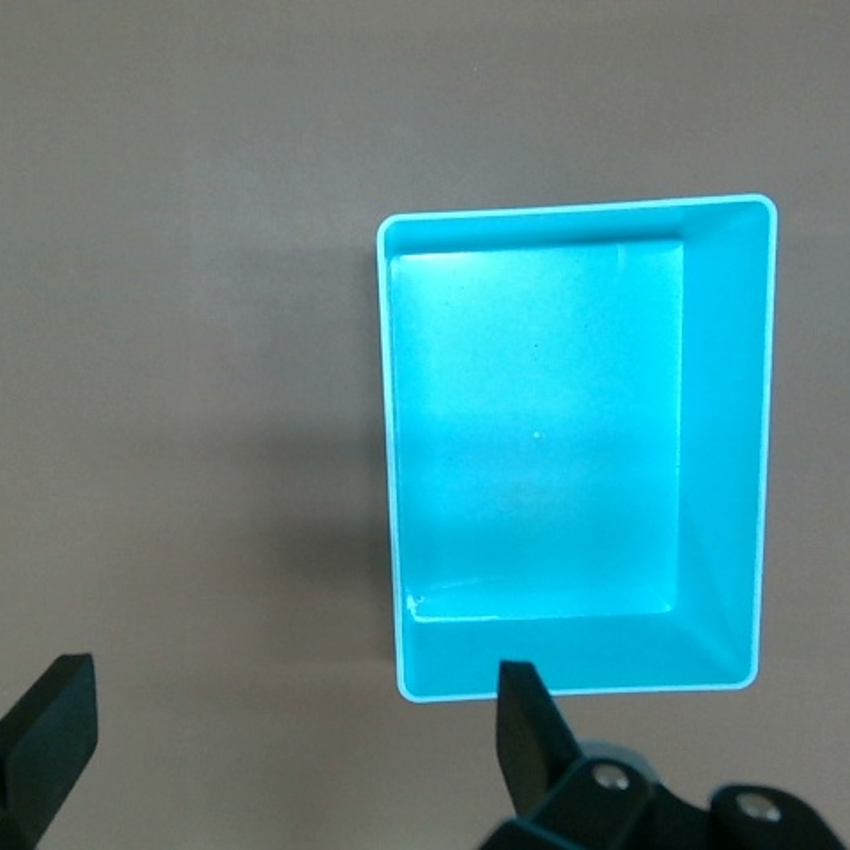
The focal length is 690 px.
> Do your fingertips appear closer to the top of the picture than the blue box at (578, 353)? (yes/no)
No.
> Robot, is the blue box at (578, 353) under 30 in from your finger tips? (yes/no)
Yes.
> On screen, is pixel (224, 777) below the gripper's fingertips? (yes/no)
Yes.
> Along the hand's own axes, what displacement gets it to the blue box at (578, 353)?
7.5 in to the right, 2.9 in up, 14.4 in forward.
